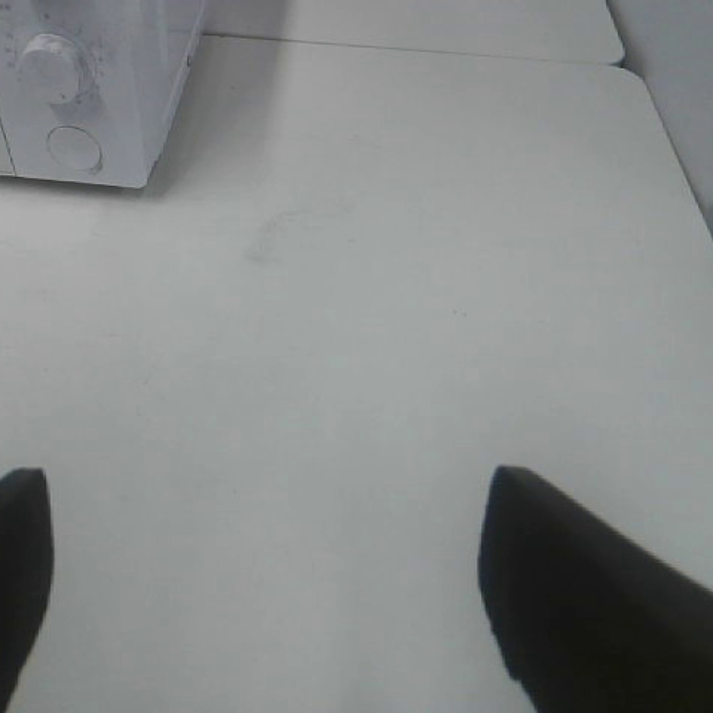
Question: In an upside-down mirrored copy of this picture, flipped only top to bottom, which half holds the round white knob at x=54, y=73: left or right?
Answer: left

Question: For the round white knob to come late in a sideways sweep across the picture, which side should the sweep start on, left or right?
Answer: right

Question: To move the round button at x=75, y=149 closer to the middle of the picture, which way would it have to go, right or left?
Answer: right

